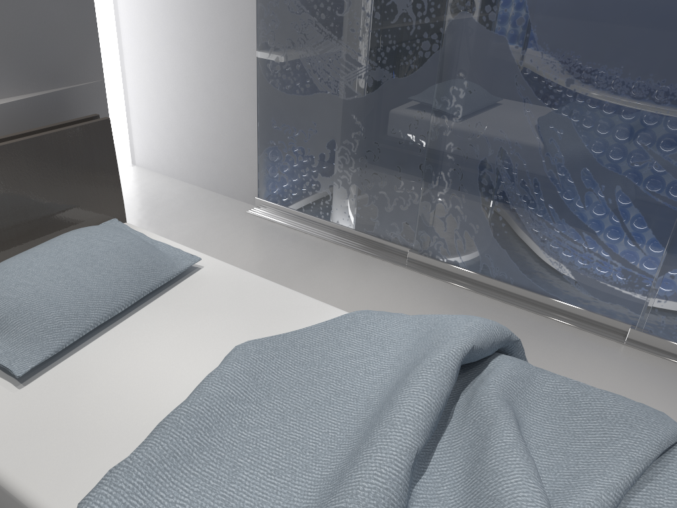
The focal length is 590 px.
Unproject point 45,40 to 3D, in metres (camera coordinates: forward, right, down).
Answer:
(2.11, -1.05, -0.77)

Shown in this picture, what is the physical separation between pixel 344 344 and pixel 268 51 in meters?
1.91

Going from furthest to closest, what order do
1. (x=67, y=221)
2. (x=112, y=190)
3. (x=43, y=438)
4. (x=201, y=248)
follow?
(x=201, y=248), (x=112, y=190), (x=67, y=221), (x=43, y=438)

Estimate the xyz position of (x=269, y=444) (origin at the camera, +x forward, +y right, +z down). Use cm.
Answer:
(133, -16, 43)

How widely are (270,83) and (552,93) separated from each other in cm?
145

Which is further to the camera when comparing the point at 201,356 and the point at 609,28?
the point at 609,28

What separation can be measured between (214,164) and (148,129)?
57 centimetres

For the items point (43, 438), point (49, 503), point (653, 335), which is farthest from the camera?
point (653, 335)

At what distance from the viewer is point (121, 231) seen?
195 centimetres

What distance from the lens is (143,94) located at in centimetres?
367

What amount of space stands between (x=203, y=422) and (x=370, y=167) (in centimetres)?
188

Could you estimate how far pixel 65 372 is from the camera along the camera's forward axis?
5.06 feet

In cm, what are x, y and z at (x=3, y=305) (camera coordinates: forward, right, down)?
(157, -90, 14)

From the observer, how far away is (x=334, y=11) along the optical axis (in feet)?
8.97

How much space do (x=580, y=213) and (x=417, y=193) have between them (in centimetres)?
76

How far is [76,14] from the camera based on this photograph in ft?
7.13

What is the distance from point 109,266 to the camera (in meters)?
1.78

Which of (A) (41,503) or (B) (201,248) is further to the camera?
(B) (201,248)

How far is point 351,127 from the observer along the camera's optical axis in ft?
9.61

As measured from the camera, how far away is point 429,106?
266 cm

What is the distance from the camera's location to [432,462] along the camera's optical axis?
1309 mm

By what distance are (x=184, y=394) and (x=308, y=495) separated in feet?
1.51

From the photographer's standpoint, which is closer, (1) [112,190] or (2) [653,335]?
(1) [112,190]
